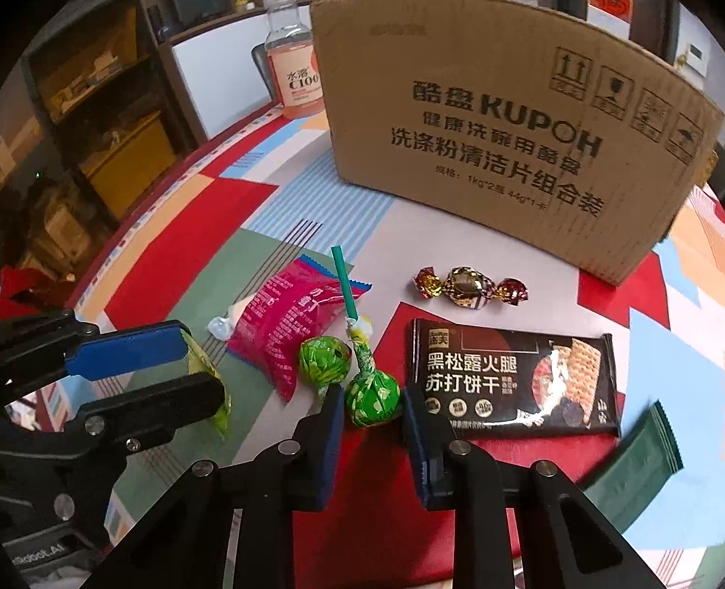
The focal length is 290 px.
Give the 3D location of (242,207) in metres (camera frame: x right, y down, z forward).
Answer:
(-0.107, -0.078, 0.237)

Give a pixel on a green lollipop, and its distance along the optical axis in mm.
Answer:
(372,395), 106 mm

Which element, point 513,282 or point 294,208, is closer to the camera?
point 513,282

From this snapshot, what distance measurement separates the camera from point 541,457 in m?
0.107

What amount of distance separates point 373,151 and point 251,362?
0.157 m

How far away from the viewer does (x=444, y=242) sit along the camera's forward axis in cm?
18.6

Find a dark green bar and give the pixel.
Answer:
(638, 454)

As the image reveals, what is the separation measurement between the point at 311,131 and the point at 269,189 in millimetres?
122

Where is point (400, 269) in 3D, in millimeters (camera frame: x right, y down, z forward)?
(23, -15, 178)

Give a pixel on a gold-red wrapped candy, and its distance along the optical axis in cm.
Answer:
(470, 286), 14.5 cm

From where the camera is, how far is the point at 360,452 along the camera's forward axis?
0.123 m

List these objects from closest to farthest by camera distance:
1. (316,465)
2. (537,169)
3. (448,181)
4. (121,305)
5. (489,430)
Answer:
(316,465) → (489,430) → (537,169) → (448,181) → (121,305)

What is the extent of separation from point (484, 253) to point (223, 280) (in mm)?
180

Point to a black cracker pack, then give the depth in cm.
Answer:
(507, 380), 11.7 cm

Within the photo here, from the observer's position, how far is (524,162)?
0.130m

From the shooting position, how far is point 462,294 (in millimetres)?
148

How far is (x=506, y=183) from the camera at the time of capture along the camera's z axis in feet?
0.487

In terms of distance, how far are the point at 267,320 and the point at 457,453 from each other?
0.104 m

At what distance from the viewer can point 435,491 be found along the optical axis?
61 mm

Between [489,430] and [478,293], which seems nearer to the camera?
[489,430]

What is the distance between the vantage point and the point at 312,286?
14.4cm
